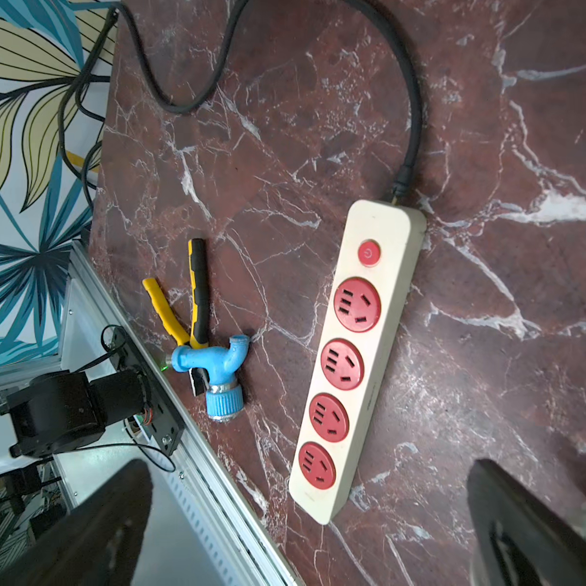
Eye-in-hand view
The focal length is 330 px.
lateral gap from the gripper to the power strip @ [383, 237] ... right by 4.7 cm
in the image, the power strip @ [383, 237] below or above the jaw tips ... above
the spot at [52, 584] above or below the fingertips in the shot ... below
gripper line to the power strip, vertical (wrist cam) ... up by 2.0 cm
